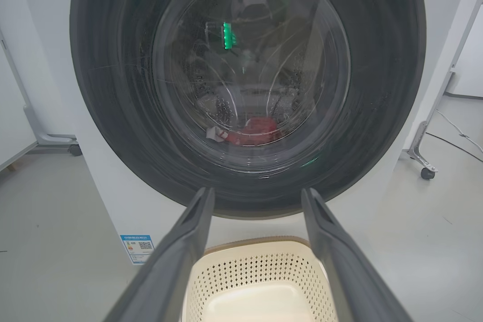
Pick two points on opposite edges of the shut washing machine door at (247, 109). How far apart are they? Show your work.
Real size ~ 44.0 cm
Edge pixels: (88, 109), (406, 109)
Size in the image = 406 - 88 = 318 px
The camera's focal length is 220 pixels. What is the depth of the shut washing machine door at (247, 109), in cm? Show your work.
Distance = focal length * real size / size in the image = 220 * 44.0 / 318 = 30.4 cm
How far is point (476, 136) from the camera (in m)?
1.488
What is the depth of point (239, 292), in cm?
50.6
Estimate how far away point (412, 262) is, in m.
0.615
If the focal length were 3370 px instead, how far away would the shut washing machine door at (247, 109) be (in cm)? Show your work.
Distance = focal length * real size / size in the image = 3370 * 44.0 / 318 = 466.3 cm
